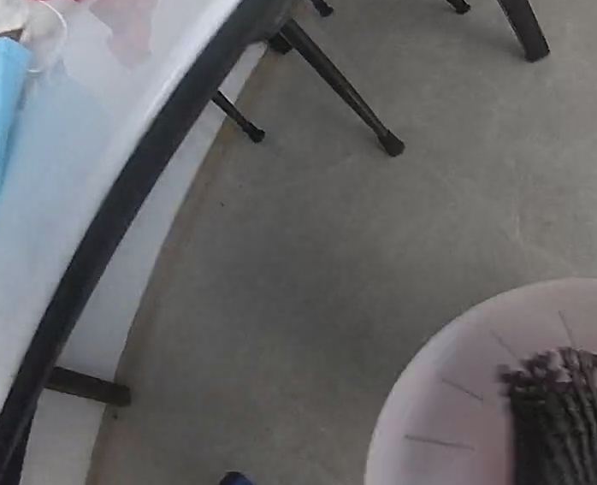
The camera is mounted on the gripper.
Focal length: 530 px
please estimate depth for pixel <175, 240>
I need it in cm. about 138.9 centimetres
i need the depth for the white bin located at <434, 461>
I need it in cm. about 33.6 centimetres
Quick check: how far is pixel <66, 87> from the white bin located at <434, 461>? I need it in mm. about 328 millimetres
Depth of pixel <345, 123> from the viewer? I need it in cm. about 117.4 centimetres
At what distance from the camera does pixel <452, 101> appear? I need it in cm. about 102.7 centimetres
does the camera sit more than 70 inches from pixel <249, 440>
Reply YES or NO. NO
